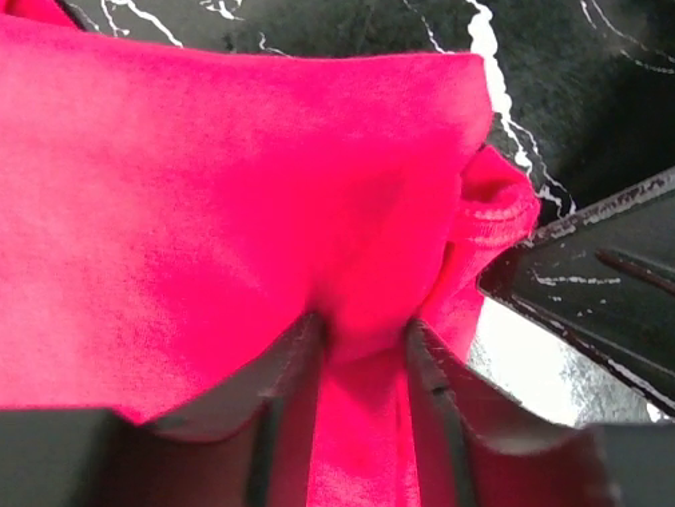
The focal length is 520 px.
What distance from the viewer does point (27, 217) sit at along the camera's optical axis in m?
0.147

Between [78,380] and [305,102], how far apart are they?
0.353 ft

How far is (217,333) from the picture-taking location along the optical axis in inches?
5.93

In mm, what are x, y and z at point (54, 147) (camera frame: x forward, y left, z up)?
(136, 71, 27)

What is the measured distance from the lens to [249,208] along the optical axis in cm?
13.6

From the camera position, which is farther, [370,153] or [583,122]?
[583,122]

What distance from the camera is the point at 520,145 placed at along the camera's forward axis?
5.76 inches

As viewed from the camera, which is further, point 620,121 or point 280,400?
point 620,121

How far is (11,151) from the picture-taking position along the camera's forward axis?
139 mm

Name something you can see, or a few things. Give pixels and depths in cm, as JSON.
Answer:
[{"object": "red cloth", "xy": [209, 182], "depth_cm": 13.4}]

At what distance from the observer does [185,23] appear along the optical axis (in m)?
0.150

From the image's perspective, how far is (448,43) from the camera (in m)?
0.144

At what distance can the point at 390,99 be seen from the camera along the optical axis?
0.391ft

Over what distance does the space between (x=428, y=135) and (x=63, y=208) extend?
9.9cm

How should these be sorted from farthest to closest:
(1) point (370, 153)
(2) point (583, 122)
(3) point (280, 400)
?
(2) point (583, 122), (1) point (370, 153), (3) point (280, 400)

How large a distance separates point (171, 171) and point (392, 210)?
0.056 metres

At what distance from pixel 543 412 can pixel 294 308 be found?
0.085 metres

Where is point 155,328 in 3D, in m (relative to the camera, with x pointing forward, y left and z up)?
(0.152, 0.052, -0.021)
